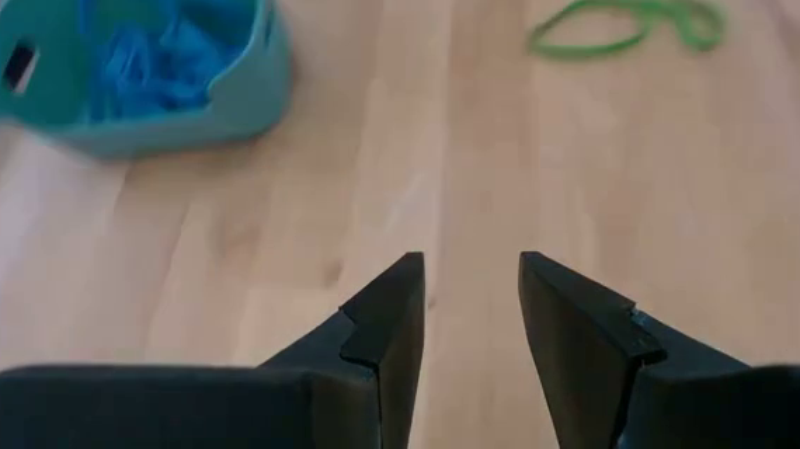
For alignment with the corner teal basket located at 37,21, what lateral step should the arm take? Tell me briefly.
Answer: About 24.1 centimetres to the left, I think.
Depth reading at the corner teal basket located at 37,21? Tell me briefly.
Answer: 26.3 centimetres or so.
